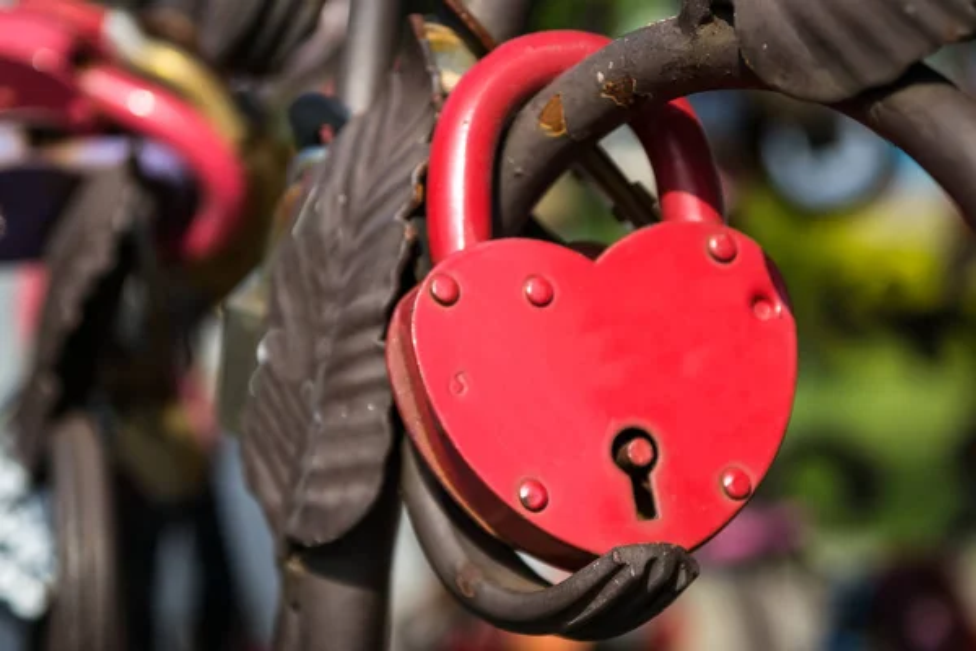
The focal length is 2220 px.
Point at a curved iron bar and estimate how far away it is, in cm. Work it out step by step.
Location: (524, 589)
Edges: (417, 534), (661, 609)
Size in pixels = √((661 - 417)² + (609 - 534)²) = 255 px
True size ≈ 3.9 cm
Depth = focal length · true size / size in pixels = 2220 · 3.9 / 255 = 34.0 cm
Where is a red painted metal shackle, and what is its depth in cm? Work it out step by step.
Location: (496, 106)
Edges: (435, 142), (705, 142)
Size in pixels = 705 - 435 = 270 px
True size ≈ 4.5 cm
Depth = focal length · true size / size in pixels = 2220 · 4.5 / 270 = 37.0 cm
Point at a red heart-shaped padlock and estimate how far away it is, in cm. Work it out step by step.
Location: (588, 345)
Edges: (490, 57), (661, 541)
Size in pixels = √((661 - 490)² + (541 - 57)²) = 513 px
True size ≈ 8.0 cm
Depth = focal length · true size / size in pixels = 2220 · 8.0 / 513 = 34.6 cm
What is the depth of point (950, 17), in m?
0.301
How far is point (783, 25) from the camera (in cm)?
31.8
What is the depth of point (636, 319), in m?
0.349
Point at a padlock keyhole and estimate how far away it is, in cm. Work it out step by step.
Location: (638, 467)
Edges: (630, 428), (648, 518)
Size in pixels = √((648 - 630)² + (518 - 428)²) = 92 px
True size ≈ 1.4 cm
Depth = focal length · true size / size in pixels = 2220 · 1.4 / 92 = 33.8 cm
